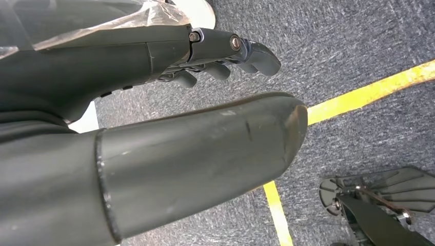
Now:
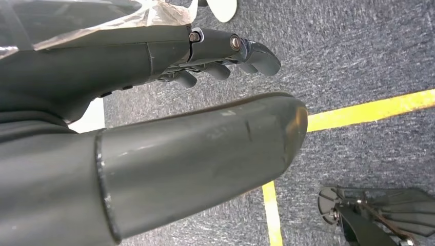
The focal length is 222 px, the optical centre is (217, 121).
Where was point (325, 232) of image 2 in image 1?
[332, 225]
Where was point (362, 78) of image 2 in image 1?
[341, 69]
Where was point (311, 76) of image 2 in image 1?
[294, 74]
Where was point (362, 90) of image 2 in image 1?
[343, 80]
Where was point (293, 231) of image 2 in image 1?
[301, 229]
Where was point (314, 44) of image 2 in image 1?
[292, 44]
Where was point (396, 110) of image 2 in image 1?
[378, 95]
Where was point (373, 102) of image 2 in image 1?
[355, 90]
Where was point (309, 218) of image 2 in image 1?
[314, 213]
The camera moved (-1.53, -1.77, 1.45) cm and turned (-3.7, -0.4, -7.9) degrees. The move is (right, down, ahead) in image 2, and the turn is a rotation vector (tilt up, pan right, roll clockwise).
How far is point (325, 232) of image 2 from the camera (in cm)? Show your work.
In image 1: (332, 225)
Lens distortion: small
Without the rotation = (332, 225) rotated by (3.7, 0.4, 7.9) degrees = (316, 223)
Disparity in x = 316 - 325 = -9 px, too small to triangulate
Depth ≈ 56.2 cm
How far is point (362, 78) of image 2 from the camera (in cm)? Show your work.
In image 1: (341, 69)
Lens distortion: small
Without the rotation = (341, 69) rotated by (3.7, 0.4, 7.9) degrees = (352, 72)
Disparity in x = 352 - 362 = -10 px
Pixels from centre = 352 - 217 = 135 px
Depth = (focal length · move right - pixels from centre · move ahead) / disparity = (222 · (-1.53) - 135 · 1.45) / (-10) = (-339.66 - 195.75) / (-10) = -535.41 / (-10) = 53.5 cm
